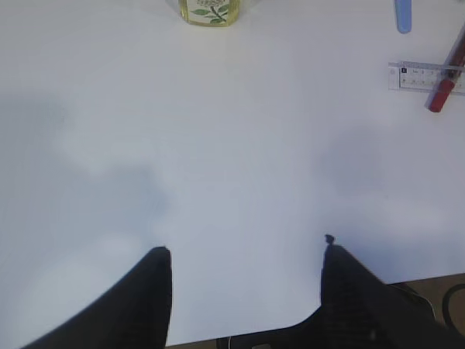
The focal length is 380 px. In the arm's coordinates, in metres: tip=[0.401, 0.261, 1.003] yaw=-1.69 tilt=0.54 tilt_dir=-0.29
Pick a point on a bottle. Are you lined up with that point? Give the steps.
Bottle: pixel (212, 13)
Where the gripper would land: (217, 250)
Error right in the picture ≈ -0.010 m
Error up in the picture ≈ 0.225 m
Picture right, in the arm's axes = (cos(yaw), sin(yaw)) = (cos(-1.69), sin(-1.69)) = (-0.119, -0.993)
Picture up, in the arm's axes = (-sin(yaw), cos(yaw)) = (0.993, -0.119)
Move = error right * picture right + error up * picture up = -0.010 * (-0.119, -0.993) + 0.225 * (0.993, -0.119) = (0.225, -0.017) m
New position = tip + move = (0.401, 0.261) + (0.225, -0.017) = (0.626, 0.244) m
Length of the move = sqrt(0.225^2 + (-0.017)^2) = 0.226 m
Lined up (within 0.02 m)? 0.226 >= 0.02, so no
